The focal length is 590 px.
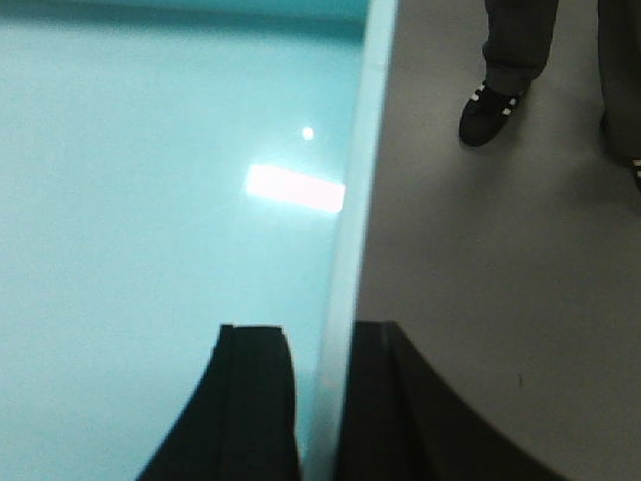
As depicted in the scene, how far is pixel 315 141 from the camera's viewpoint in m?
0.229

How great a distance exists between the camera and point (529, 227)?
4.225 ft

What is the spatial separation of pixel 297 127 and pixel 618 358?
3.844 ft

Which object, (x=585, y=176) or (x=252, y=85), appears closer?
(x=252, y=85)

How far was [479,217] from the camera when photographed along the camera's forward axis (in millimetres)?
1313

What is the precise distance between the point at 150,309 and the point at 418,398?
15.8 cm

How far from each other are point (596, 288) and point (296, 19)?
1164mm

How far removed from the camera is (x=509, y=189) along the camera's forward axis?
4.355ft

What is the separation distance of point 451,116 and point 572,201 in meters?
0.335

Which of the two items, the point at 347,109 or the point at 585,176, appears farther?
the point at 585,176

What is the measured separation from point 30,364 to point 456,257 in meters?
1.143

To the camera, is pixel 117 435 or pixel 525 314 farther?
pixel 525 314

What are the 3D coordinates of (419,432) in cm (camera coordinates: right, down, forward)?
(1.3, 2.6, 8.2)

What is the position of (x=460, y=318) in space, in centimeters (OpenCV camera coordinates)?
(28.7, 16.0, 124.6)

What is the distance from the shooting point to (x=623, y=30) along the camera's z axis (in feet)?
3.402

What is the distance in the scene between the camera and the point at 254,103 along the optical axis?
0.744 feet

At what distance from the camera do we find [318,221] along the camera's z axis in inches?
9.06

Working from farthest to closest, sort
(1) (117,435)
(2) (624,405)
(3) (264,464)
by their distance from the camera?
(2) (624,405) → (1) (117,435) → (3) (264,464)

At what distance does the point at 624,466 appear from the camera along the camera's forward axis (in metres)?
1.153

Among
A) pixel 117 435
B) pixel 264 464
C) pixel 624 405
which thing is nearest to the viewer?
pixel 264 464

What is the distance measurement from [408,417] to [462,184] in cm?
130.6

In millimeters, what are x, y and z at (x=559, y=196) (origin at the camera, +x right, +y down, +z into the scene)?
(519, -97, 1308)

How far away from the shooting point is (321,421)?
3.76 inches
